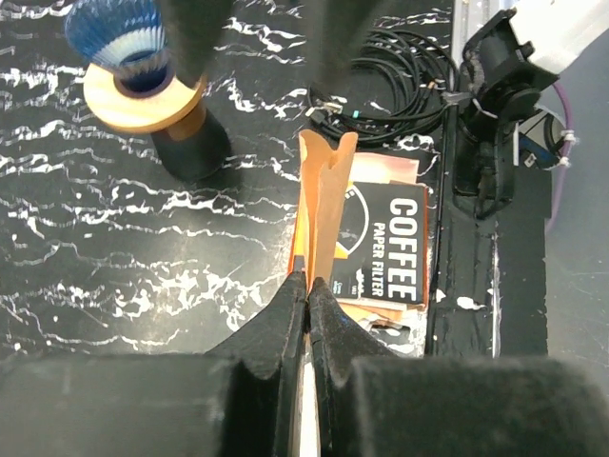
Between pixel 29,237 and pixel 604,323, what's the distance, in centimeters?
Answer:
67.3 centimeters
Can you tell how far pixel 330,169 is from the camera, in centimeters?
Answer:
15.4 centimeters
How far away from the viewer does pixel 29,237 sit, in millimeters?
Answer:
511 millimeters
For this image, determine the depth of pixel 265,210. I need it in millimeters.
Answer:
501 millimeters
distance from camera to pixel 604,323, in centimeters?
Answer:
42.7 centimeters
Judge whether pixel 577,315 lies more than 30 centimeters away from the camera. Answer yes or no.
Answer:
yes
